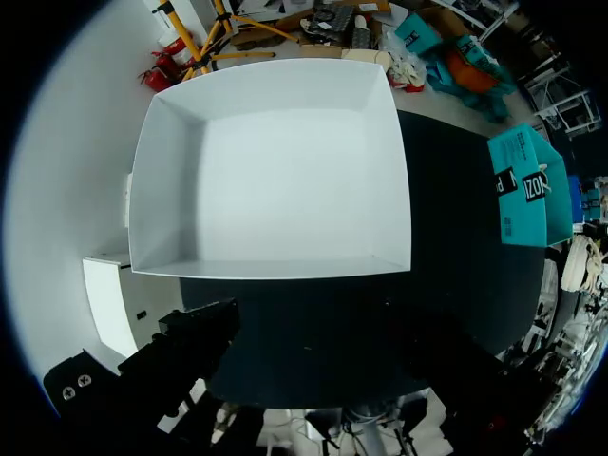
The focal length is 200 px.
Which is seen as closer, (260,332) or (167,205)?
(167,205)

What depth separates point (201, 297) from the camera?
34.6 centimetres

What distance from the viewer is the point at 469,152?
1.137 ft

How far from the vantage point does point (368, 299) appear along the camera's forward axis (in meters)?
0.347

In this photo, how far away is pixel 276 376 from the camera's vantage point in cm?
34.7

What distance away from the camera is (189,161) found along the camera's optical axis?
1.124 ft

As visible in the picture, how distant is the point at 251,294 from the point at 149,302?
72.0 centimetres

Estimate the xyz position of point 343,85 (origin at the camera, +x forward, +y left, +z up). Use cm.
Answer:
(26.7, -5.7, 24.6)

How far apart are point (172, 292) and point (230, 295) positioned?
597mm

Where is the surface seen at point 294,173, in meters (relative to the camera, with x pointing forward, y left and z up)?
(0.344, 0.027, 0.106)

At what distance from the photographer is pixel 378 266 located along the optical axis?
0.242 m

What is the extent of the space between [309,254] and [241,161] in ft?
0.690

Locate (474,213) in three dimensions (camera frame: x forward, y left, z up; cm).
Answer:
(34.8, -38.2, 4.6)

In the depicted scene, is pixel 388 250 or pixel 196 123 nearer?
pixel 388 250

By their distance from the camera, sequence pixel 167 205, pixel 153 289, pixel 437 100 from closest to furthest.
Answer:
pixel 167 205
pixel 153 289
pixel 437 100

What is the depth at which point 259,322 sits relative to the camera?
346mm

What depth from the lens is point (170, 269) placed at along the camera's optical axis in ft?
0.798

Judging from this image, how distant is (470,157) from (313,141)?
38.6 cm

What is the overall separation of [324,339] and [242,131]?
1.421ft

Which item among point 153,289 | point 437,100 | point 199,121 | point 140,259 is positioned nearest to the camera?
point 140,259

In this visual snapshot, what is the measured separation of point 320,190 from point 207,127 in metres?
0.277

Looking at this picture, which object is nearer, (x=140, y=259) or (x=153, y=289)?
(x=140, y=259)

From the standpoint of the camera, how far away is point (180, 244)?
0.344 meters
